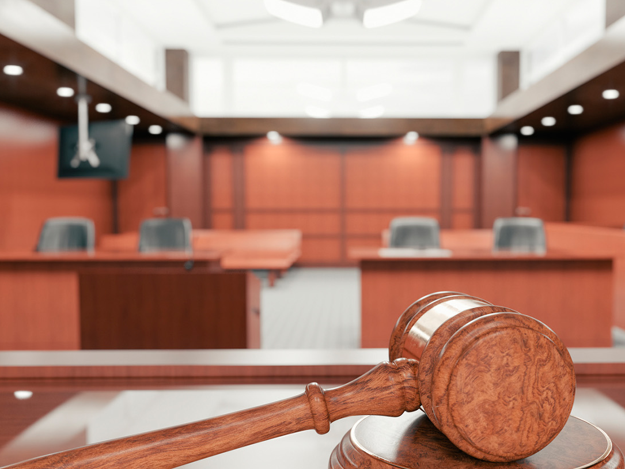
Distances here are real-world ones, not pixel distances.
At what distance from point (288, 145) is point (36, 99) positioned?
5307 millimetres

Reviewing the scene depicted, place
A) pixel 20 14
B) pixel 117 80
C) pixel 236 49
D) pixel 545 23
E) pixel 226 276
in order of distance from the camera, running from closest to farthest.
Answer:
pixel 226 276 → pixel 20 14 → pixel 117 80 → pixel 545 23 → pixel 236 49

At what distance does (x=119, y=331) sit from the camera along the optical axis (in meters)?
4.26

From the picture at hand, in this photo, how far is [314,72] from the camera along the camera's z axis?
12204mm

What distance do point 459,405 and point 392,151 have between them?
12.2 meters

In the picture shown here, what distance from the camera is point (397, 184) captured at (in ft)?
40.8

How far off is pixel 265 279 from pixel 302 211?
2.71 m

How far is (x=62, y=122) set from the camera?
994 centimetres

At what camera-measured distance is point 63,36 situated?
20.6ft

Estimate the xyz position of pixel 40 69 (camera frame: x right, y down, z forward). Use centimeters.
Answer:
(-271, -165, 649)

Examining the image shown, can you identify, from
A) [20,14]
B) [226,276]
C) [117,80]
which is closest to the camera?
[226,276]

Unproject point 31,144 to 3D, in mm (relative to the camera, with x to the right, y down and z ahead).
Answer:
(-3915, -1255, 9064)

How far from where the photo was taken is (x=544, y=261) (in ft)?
15.5

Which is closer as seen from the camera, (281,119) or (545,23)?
(545,23)

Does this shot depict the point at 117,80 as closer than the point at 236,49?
Yes

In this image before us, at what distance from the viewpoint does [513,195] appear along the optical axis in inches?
469

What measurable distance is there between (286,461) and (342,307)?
6.63 metres

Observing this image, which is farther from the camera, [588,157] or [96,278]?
[588,157]

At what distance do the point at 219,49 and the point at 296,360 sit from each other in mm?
11490

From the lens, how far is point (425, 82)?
12148mm

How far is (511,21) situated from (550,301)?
626 cm

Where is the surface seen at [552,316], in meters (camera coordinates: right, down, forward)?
(1.93, 0.65, 4.75)

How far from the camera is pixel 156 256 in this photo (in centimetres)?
481
